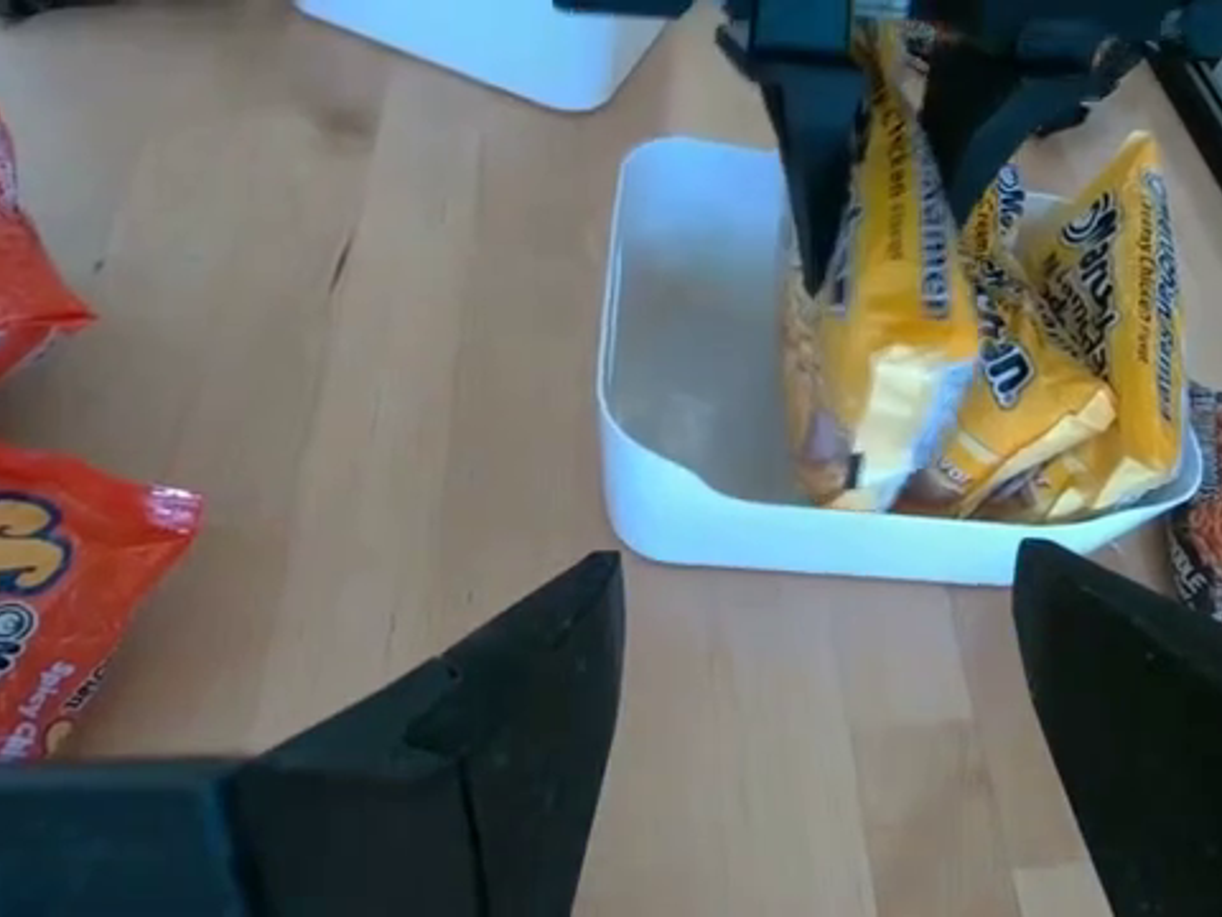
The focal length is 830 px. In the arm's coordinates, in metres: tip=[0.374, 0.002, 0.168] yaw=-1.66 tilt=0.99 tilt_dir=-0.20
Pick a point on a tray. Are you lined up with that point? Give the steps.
Tray: at (686, 485)
Spot straight below the gripper: (671, 849)
Offset right in the image ≈ -0.007 m
Offset up in the image ≈ 0.087 m
Image right, in the arm's axes = (cos(yaw), sin(yaw)) = (cos(-1.66), sin(-1.66)) = (-0.089, -0.996)
Image up, in the arm's axes = (-sin(yaw), cos(yaw)) = (0.996, -0.089)
Move = offset right · image right + offset up · image up = -0.007 · (-0.089, -0.996) + 0.087 · (0.996, -0.089) = (0.087, -0.001) m
Goal = tip + move = (0.374, 0.002) + (0.087, -0.001) = (0.461, 0.001) m
Length of the move = √(0.087² + (-0.001)²) = 0.087 m
Lined up (within 0.02 m)? 0.087 ≥ 0.02, so no
